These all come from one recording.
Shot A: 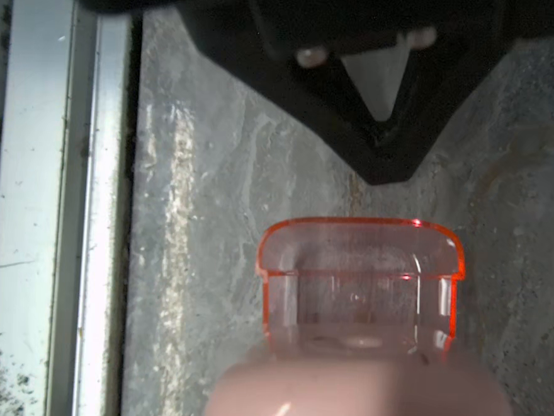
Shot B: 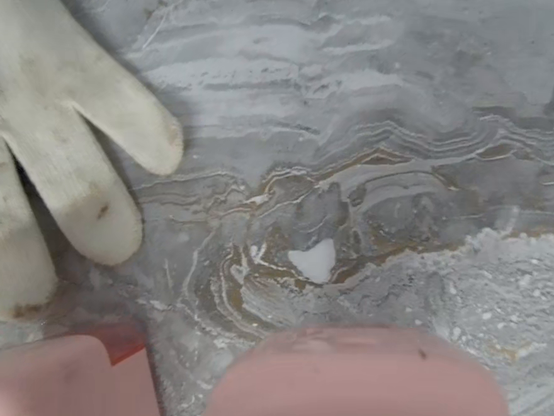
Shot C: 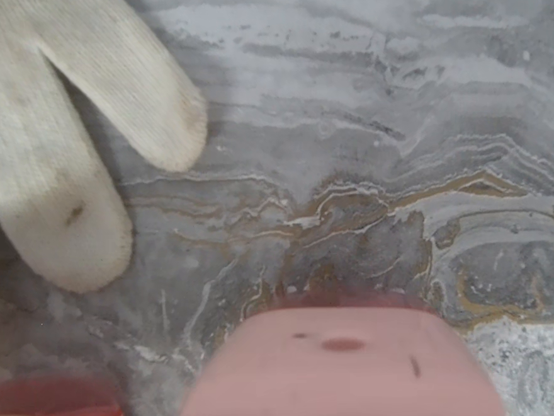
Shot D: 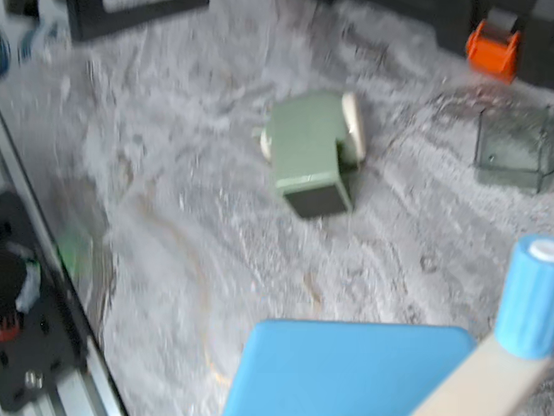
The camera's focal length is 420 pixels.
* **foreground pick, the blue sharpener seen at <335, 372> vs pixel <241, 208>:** the blue sharpener seen at <335, 372>
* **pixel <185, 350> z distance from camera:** 34 centimeters
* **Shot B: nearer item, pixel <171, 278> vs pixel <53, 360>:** pixel <53, 360>
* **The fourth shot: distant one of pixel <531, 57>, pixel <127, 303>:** pixel <127, 303>
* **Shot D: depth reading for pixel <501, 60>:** 31 centimeters
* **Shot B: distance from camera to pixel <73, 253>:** 21 centimeters
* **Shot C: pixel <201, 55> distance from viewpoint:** 14 centimeters
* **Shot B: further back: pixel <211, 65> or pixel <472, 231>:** pixel <211, 65>
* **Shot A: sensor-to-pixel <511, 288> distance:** 14 centimeters
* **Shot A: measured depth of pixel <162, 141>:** 16 centimeters
